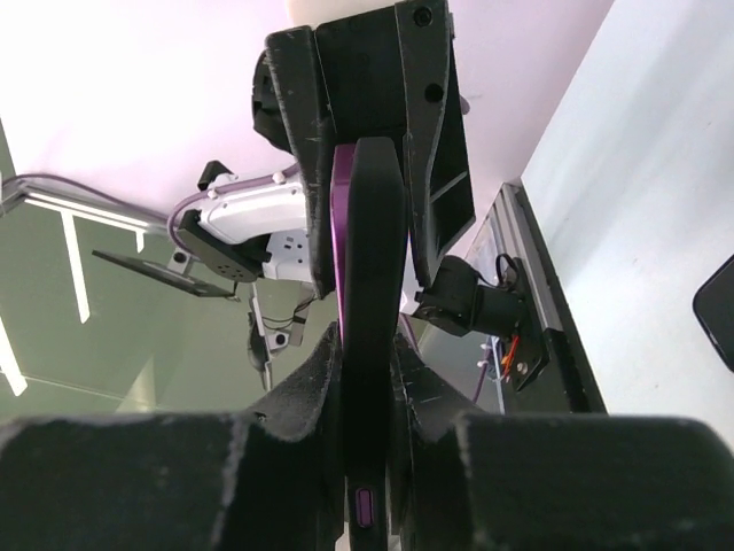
What distance separates the spot at pixel (10, 171) from the camera (centimetres)? No need to be exact. Spell it out. ninety centimetres
What distance separates the spot at pixel (476, 374) from the camera (centimetres)? No need to be exact. Spell it out. seventy centimetres
What distance separates the spot at pixel (266, 297) from the camera (centimetres)? No need to be exact. Spell it out. one hundred one centimetres
What distance separates the spot at pixel (57, 448) from the camera (centimetres)? No need to be exact. Spell it out. three centimetres
What distance separates the spot at pixel (537, 504) from the camera (centimetres)? No need to be exact. Spell it out. three centimetres
What distance separates the spot at pixel (584, 390) from the camera (centimetres)? No need to be exact. Spell it out. forty-four centimetres
Say how far the spot at pixel (476, 374) is from the spot at pixel (584, 390). [centimetres] No need to be exact. Spell it out. twenty-seven centimetres
